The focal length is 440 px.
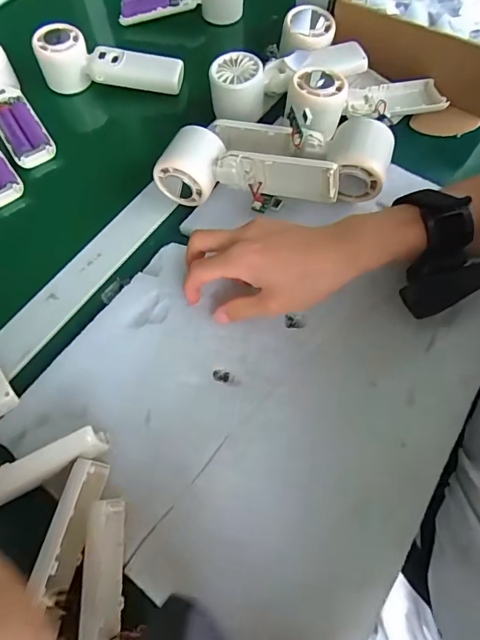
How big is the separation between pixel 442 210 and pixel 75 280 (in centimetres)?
30.7

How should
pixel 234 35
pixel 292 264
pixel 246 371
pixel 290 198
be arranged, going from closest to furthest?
1. pixel 292 264
2. pixel 246 371
3. pixel 290 198
4. pixel 234 35

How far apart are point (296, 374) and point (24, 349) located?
8.89 inches

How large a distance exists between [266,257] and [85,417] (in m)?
0.179

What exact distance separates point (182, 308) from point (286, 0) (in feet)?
2.964

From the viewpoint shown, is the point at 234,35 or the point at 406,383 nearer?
the point at 406,383

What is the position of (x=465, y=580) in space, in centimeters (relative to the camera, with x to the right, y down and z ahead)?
(14.2, 16.2, 30.1)

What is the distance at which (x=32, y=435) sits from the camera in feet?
1.101

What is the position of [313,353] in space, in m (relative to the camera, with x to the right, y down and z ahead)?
(0.059, 0.026, 0.361)

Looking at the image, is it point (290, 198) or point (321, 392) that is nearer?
point (321, 392)

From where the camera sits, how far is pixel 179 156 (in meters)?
0.390

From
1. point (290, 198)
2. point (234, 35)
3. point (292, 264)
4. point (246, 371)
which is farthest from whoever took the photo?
point (234, 35)

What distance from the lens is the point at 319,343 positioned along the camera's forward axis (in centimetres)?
36.4

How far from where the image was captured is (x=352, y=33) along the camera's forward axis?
1.454ft

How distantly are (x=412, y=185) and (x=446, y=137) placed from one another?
8.0 cm

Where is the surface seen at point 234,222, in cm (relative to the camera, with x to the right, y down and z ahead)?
(-0.5, -9.2, 41.0)

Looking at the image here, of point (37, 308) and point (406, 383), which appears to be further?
point (37, 308)

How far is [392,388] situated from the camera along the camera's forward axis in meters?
0.344

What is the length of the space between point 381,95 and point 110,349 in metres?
0.377

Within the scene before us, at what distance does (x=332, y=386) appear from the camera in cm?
34.9

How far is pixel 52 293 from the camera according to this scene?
389 mm

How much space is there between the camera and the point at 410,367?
1.138ft

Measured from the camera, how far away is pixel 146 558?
30.7 centimetres
